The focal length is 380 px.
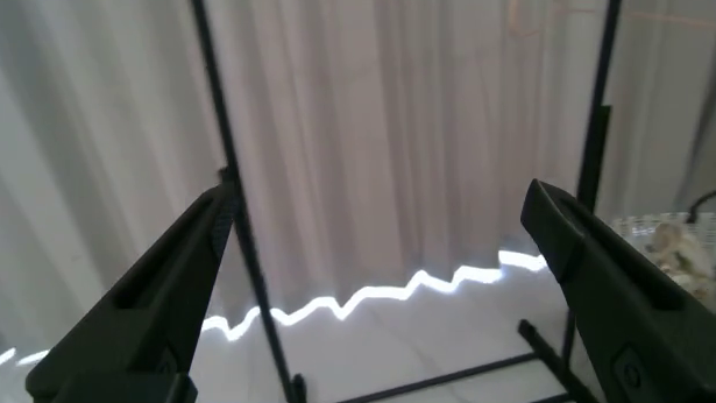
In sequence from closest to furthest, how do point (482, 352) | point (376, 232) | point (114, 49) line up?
1. point (114, 49)
2. point (482, 352)
3. point (376, 232)

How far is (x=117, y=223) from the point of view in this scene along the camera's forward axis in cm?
111.7

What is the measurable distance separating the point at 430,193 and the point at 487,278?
16.07 inches

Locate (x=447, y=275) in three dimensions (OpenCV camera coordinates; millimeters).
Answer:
(340, 280, 1438)

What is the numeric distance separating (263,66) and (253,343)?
0.869 metres

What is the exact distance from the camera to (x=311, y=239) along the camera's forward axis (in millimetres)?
1296

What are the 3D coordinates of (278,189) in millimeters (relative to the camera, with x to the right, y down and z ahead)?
(-250, -38, 1200)

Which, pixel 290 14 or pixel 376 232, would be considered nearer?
pixel 290 14

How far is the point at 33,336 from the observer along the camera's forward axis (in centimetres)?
115.6

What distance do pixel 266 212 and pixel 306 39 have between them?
537 mm

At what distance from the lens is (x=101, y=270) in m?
1.149

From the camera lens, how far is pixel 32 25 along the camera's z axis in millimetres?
886

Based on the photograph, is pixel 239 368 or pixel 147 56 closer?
pixel 147 56

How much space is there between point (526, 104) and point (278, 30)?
84.1 centimetres

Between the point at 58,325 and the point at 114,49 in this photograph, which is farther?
the point at 58,325

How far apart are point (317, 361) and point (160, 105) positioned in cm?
87.4

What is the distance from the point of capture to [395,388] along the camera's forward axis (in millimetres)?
1050

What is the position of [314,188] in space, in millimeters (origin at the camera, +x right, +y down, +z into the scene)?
(-138, -43, 1224)

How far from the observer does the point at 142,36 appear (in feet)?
3.105

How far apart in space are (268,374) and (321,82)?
34.79 inches

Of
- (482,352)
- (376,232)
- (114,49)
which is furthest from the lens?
(376,232)

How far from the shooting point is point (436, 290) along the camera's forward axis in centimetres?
139.7

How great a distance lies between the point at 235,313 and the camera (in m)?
1.299
